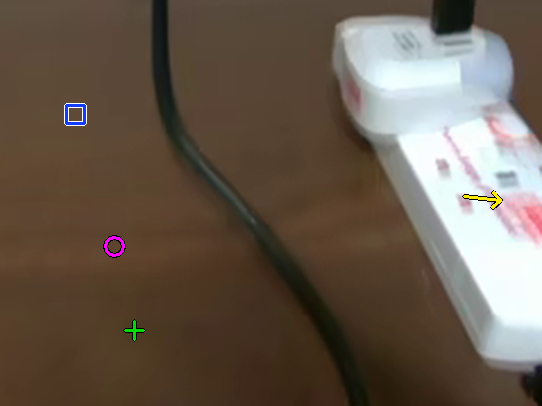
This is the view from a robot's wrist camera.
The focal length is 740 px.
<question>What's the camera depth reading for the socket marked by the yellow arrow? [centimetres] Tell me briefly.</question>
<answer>Roughly 30.2 cm.</answer>
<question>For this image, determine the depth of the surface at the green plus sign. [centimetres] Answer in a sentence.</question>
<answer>It's 27.5 cm away.</answer>
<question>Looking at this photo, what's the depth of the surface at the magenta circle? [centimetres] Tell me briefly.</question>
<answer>Depth: 30.6 cm.</answer>
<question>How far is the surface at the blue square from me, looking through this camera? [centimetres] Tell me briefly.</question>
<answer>Approximately 37.4 cm.</answer>
